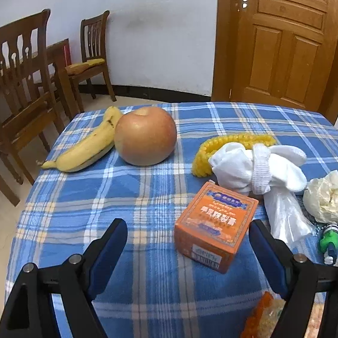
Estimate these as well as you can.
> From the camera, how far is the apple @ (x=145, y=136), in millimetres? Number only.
179
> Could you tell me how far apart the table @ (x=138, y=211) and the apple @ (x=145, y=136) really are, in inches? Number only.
2.8
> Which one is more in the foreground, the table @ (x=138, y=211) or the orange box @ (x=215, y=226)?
orange box
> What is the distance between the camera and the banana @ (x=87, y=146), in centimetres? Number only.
20.6
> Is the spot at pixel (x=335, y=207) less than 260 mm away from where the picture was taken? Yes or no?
yes
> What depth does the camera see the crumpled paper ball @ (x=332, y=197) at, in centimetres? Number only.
11.7
